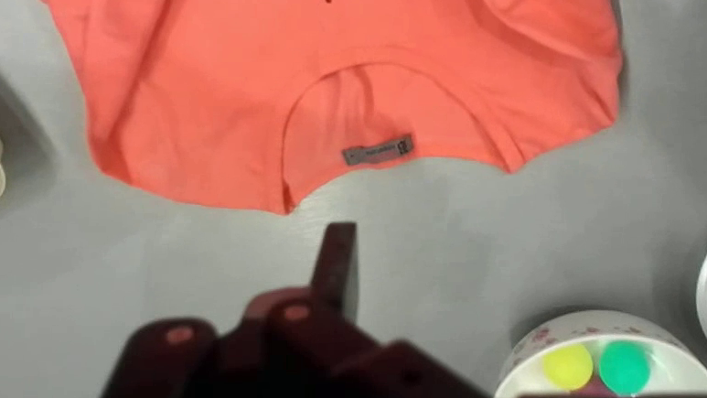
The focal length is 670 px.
how far away is the sweatshirt near (x=386, y=26) from the camera in this shot
In inches, please.
roughly 17.9 inches
Camera-to-spot at pixel (x=73, y=145) range (inches)?
roughly 21.4 inches
Quick one: depth of the spot at pixel (x=75, y=222) (inches)?
roughly 22.9 inches
Need depth of the spot at pixel (x=86, y=252) from the camera. In inches, please.
roughly 23.4 inches
Which is the more faraway one, the spot at pixel (x=17, y=92) or the spot at pixel (x=372, y=1)?
the spot at pixel (x=17, y=92)
Give me the range from the camera to the spot at pixel (x=38, y=153). In inches, please.
roughly 21.7 inches
I need the actual distance from the sweatshirt near (x=386, y=26) to the spot at pixel (x=38, y=153), not the on-screen one. In inches, please.
roughly 11.7 inches
